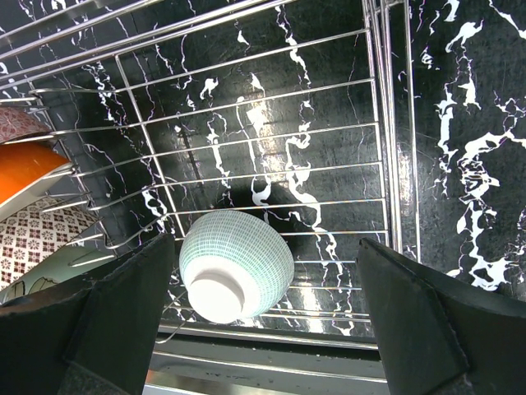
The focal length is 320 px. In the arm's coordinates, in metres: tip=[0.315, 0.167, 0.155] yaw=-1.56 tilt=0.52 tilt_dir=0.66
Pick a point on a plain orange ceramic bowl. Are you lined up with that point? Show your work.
Plain orange ceramic bowl: pixel (29, 164)
Going straight down, the gripper lands at: (320, 151)
Error right in the picture ~ -0.219 m
Error up in the picture ~ -0.004 m
Picture right, in the arm's axes = (cos(yaw), sin(yaw)) = (cos(-1.56), sin(-1.56)) = (0.011, -1.000)
Picture up, in the arm's axes = (-sin(yaw), cos(yaw)) = (1.000, 0.011)
Move = error right * picture right + error up * picture up = -0.219 * (0.011, -1.000) + (-0.004) * (1.000, 0.011) = (-0.006, 0.219) m
Target = tip + move = (0.315, 0.167) + (-0.006, 0.219) = (0.309, 0.386) m
Length of the move = sqrt((-0.006)**2 + 0.219**2) = 0.219 m
Lined up (within 0.02 m)? 0.219 >= 0.02, so no
